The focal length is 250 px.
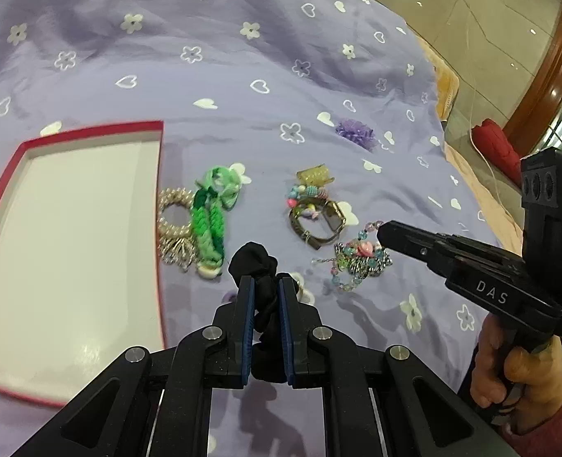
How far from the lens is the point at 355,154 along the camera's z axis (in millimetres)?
401

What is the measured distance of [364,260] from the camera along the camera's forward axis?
270mm

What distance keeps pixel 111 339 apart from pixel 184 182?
17.4cm

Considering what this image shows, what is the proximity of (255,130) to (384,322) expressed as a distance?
0.296m

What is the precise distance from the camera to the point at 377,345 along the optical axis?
20.0 centimetres

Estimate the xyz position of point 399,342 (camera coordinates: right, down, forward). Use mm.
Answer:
(115, 110, 208)

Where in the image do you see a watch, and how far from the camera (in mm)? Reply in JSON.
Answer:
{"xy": [318, 225], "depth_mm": 286}

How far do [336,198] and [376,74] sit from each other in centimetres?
46.0

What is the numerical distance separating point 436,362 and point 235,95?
0.475 meters

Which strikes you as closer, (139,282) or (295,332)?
(295,332)

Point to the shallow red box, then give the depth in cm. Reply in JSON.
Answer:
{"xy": [93, 129], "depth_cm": 22.0}

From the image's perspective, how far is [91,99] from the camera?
0.261 m

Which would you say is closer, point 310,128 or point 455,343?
point 455,343

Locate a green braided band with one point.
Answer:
(209,225)

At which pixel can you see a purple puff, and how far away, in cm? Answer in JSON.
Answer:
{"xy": [355, 131], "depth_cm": 42.2}

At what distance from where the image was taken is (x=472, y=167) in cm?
99.8

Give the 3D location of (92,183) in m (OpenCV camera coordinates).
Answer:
(-0.195, -0.046, 0.209)

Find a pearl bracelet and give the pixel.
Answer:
(173, 221)

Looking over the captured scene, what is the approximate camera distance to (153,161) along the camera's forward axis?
24.8 cm

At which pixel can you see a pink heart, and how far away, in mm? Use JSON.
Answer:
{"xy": [367, 248], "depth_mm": 277}

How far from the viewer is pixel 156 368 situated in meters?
0.065

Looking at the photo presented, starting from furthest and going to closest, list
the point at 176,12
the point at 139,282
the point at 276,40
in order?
1. the point at 276,40
2. the point at 176,12
3. the point at 139,282

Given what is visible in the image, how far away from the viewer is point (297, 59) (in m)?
0.467
